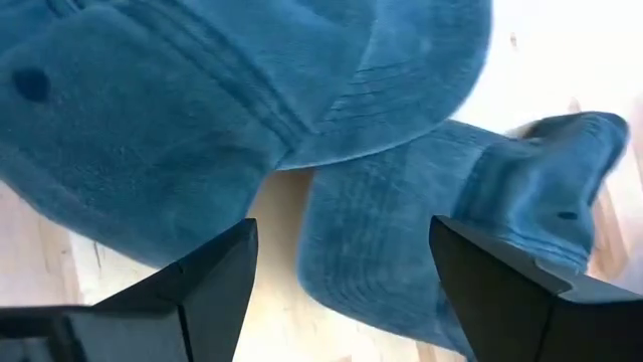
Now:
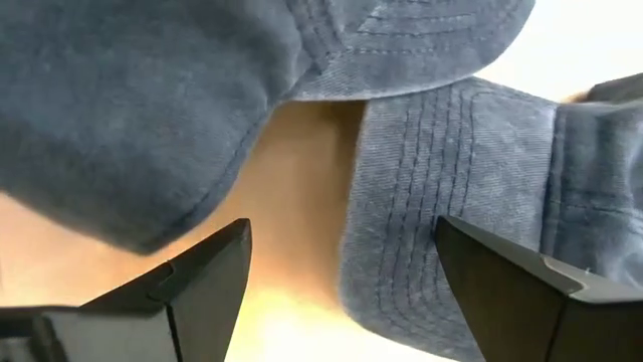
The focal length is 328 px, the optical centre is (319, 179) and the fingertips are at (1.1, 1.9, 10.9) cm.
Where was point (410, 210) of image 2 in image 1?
[346, 227]
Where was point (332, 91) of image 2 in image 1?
[305, 161]
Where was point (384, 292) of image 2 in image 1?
[330, 279]
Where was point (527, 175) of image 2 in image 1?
[440, 204]
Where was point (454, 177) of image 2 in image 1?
[382, 206]
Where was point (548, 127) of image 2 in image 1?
[468, 166]
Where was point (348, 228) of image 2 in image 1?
[302, 236]
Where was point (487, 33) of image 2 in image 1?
[435, 102]
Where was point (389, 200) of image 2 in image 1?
[331, 219]
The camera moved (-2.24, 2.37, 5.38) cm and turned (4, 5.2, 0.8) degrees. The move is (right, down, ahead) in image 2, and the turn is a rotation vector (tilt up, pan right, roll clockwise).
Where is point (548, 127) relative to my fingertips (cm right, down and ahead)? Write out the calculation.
Same point in image 1: (468, 166)
Lens distortion: small
Without the rotation = (468, 166) rotated by (-4, -5.2, -0.8) degrees = (433, 187)
Shift in x = 433 − 548 = -115 px
Pixels from centre = 433 − 319 = 114 px
Depth = (focal length × move right − pixels from centre × move ahead) / shift = (328 × (-2.24) − 114 × 5.38) / (-115) = (-734.72 − 613.32) / (-115) = -1348.04 / (-115) = 11.7 cm
Right of the camera = (x − centre x) × depth / focal length = (548 − 319) × 11.7 / 328 = 8.2 cm
Down from the camera = (y − centre y) × depth / focal length = (127 − 179) × 11.7 / 328 = -1.9 cm
From the fingertips = (right, down, depth) − fingertips = (8.2, -1.9, 11.7) − (1.1, 1.9, 10.9) = (7.1, -3.8, 0.8) cm
If I closed now, would that point be between the fingertips? no
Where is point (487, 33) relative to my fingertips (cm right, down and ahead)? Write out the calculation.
Same point in image 1: (435, 102)
Lens distortion: small
Without the rotation = (435, 102) rotated by (-4, -5.2, -0.8) degrees = (400, 126)
Shift in y = 126 − 33 = 93 px
Pixels from centre = 126 − 179 = -53 px
Depth = (focal length × move down − pixels from centre × move ahead) / shift = (328 × 2.37 − (-53) × 5.38) / 93 = (777.36 − (-285.14)) / 93 = 1062.5 / 93 = 11.4 cm
Right of the camera = (x − centre x) × depth / focal length = (487 − 319) × 11.4 / 328 = 5.8 cm
Down from the camera = (y − centre y) × depth / focal length = (33 − 179) × 11.4 / 328 = -5.1 cm
From the fingertips = (right, down, depth) − fingertips = (5.8, -5.1, 11.4) − (1.1, 1.9, 10.9) = (4.7, -7.0, 0.5) cm
If I closed now, would that point be between the fingertips? no
